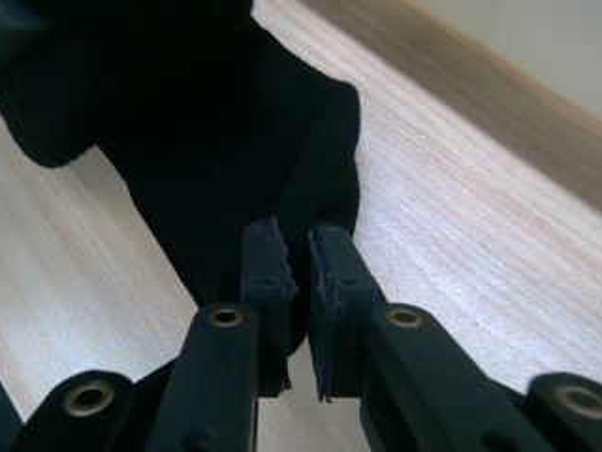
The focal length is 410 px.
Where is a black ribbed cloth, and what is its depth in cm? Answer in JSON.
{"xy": [158, 80], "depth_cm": 10.3}
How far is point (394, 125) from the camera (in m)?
0.145
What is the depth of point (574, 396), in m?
0.052
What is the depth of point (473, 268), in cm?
12.8
